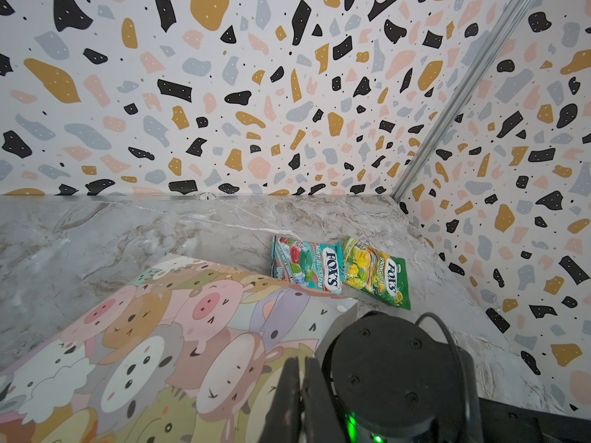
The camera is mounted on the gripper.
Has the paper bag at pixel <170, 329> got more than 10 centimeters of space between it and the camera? Yes
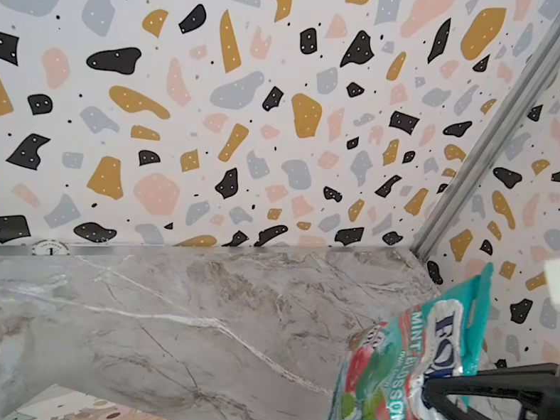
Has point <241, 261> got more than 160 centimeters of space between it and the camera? No
